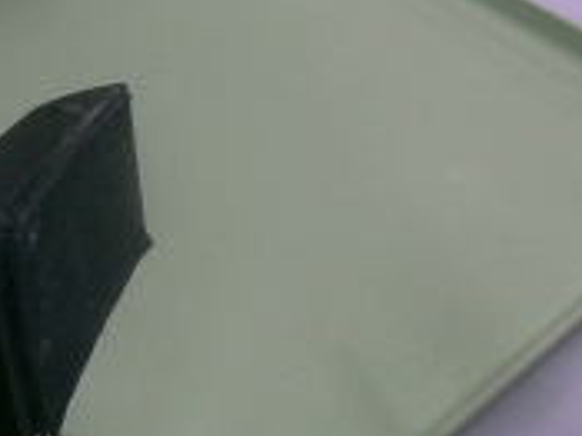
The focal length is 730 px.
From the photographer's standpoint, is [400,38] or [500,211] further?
[400,38]

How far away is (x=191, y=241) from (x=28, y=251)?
0.557 feet

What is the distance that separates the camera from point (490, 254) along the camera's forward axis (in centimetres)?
21.9

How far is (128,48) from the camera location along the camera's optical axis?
0.328m

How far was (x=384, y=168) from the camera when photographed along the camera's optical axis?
0.250 metres

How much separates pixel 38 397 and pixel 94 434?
0.138 metres

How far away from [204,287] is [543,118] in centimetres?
13.2

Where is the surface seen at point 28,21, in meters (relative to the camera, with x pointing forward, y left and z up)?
(0.356, 0.126, 0.095)

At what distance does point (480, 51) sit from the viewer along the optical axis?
0.919ft

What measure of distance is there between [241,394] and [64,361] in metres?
0.126

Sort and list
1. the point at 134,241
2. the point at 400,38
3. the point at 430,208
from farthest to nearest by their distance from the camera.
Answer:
the point at 400,38
the point at 430,208
the point at 134,241

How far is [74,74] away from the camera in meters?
0.321

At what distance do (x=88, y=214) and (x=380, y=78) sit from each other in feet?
0.678

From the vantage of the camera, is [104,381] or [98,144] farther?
[104,381]

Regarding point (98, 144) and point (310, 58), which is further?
point (310, 58)

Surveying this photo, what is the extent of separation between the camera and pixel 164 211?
0.847 ft

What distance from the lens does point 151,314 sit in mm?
231

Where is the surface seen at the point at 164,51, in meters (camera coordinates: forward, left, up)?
(0.320, 0.055, 0.073)

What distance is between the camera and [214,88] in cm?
29.7

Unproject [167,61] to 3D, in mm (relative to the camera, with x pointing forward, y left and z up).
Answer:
(314, 52, 68)

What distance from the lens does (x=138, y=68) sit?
0.316m

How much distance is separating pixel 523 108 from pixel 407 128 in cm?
4.3

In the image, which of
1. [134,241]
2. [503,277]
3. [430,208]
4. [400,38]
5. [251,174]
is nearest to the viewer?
[134,241]
